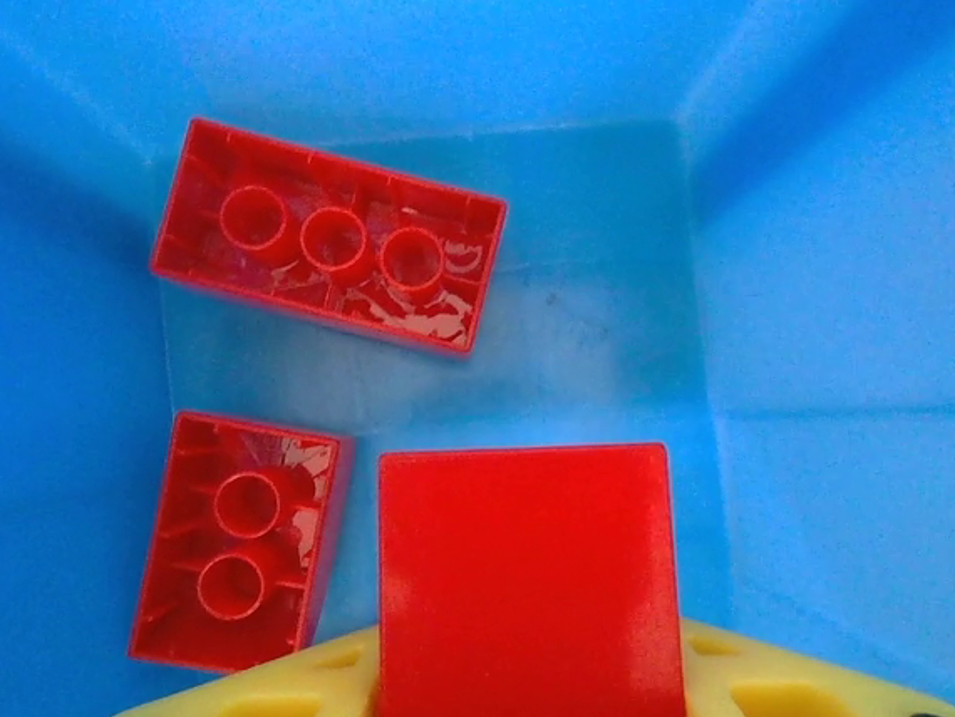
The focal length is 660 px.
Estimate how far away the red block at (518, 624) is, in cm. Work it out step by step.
Actual size ~ 3.0 cm
Edge pixels: (381, 624), (677, 624)
Size in pixels = 677 - 381 = 296 px
Distance = focal length * actual size / size in pixels = 660 * 3.0 / 296 = 6.7 cm
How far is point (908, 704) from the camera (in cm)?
6.4
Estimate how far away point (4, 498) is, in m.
0.104
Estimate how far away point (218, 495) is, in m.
0.127
